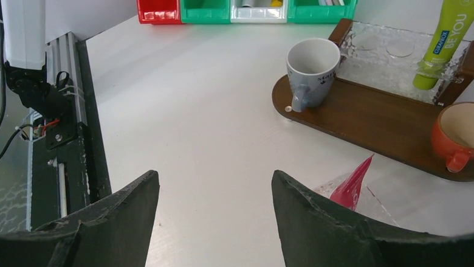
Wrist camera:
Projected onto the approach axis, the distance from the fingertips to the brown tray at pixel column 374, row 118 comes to 189 mm.
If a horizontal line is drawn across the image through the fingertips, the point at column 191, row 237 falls below it.
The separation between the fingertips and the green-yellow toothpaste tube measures 372 mm.
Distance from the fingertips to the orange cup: 319 mm.
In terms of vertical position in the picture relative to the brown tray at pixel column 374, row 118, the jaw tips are further down.
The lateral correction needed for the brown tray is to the right.
